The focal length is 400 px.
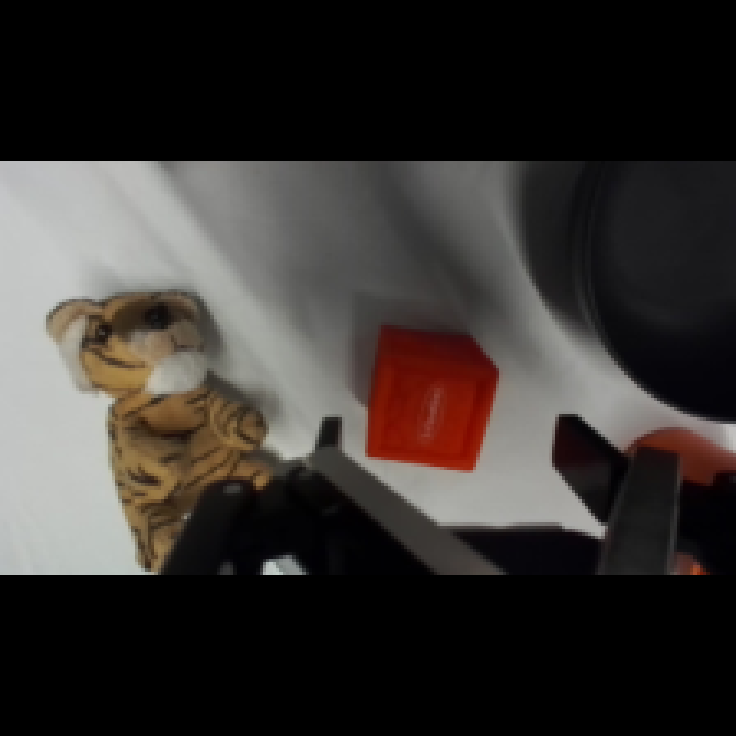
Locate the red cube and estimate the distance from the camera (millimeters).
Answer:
(432, 395), 193 millimeters

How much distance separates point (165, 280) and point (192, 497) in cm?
12.3

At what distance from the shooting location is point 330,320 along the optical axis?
229 millimetres

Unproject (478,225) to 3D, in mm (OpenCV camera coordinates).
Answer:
(58, -79, 211)

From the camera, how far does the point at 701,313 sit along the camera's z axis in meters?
0.220

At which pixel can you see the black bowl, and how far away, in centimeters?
[648,271], 21.5 centimeters

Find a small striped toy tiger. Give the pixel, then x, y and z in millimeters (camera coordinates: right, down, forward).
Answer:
(156, 402), at (-110, 15, 204)

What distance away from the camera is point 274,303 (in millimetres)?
226

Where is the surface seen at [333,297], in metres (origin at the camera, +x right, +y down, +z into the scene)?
(-0.020, -0.043, 0.224)

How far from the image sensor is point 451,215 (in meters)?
0.209

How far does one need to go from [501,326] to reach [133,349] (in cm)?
19.1

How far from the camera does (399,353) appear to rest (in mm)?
190

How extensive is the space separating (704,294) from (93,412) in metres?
0.366

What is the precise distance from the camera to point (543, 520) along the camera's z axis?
273 mm

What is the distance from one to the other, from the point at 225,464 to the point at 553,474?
0.684ft

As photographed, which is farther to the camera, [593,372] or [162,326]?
[593,372]

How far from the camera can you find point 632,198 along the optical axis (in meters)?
0.204

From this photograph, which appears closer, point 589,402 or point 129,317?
point 129,317

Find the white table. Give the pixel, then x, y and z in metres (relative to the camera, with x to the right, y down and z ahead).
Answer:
(297,248), at (-0.039, -0.068, 0.216)

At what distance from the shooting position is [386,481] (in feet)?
0.870

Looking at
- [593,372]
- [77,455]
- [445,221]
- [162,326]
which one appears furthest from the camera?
[77,455]
